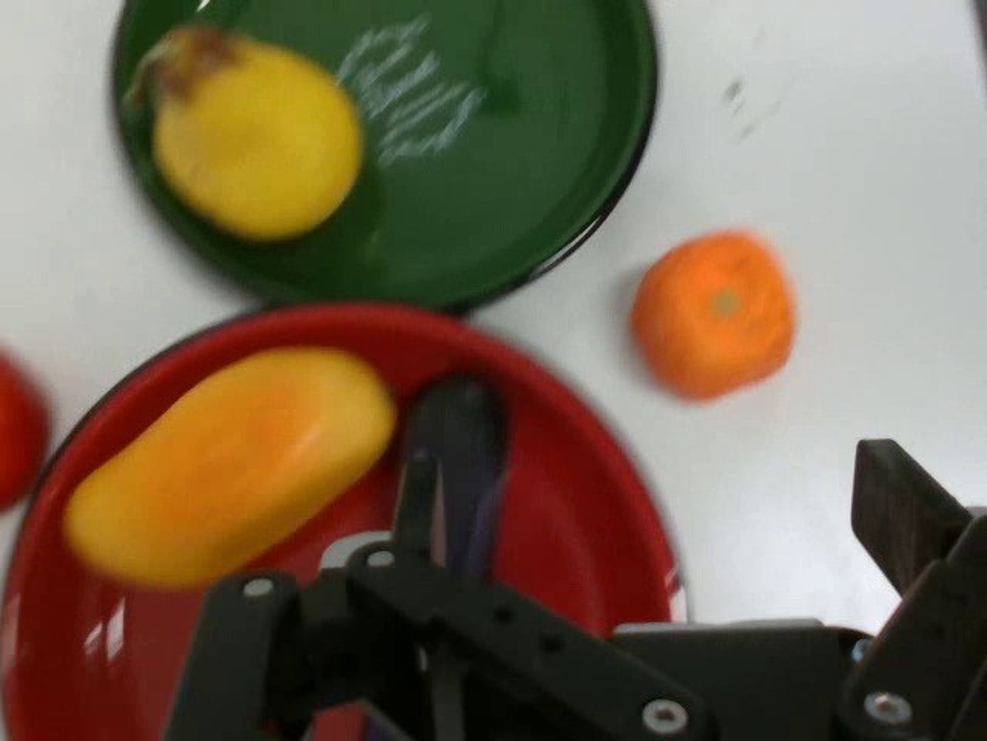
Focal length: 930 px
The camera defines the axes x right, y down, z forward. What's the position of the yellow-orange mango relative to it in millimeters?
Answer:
(-74, 22, 311)
